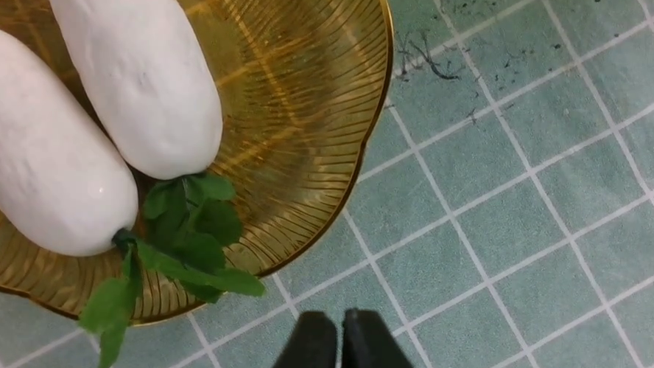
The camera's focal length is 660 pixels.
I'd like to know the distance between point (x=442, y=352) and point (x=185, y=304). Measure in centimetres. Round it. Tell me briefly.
Around 13 cm.
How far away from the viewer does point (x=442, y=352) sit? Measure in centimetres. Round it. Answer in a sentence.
The depth is 34 cm.
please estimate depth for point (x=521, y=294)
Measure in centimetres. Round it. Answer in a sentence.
Point (x=521, y=294) sits about 34 cm away.
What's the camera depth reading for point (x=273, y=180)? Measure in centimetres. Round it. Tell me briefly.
About 34 cm.
